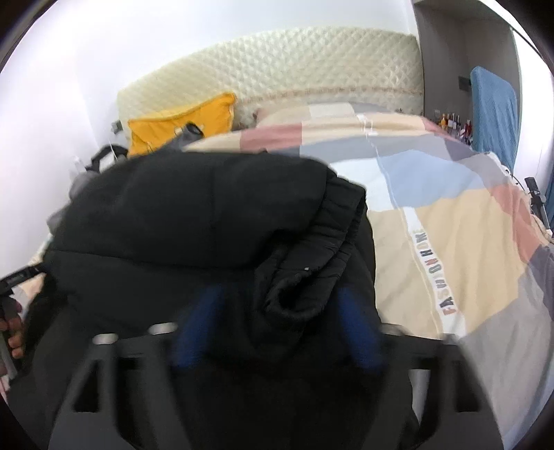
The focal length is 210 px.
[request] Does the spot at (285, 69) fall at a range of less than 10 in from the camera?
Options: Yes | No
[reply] No
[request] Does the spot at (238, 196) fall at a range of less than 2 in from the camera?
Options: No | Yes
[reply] No
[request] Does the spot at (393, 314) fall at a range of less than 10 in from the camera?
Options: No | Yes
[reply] Yes
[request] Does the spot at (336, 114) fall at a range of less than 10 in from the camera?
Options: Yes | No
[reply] No
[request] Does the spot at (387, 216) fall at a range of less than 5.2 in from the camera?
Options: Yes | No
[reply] No
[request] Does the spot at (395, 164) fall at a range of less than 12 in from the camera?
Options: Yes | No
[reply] No
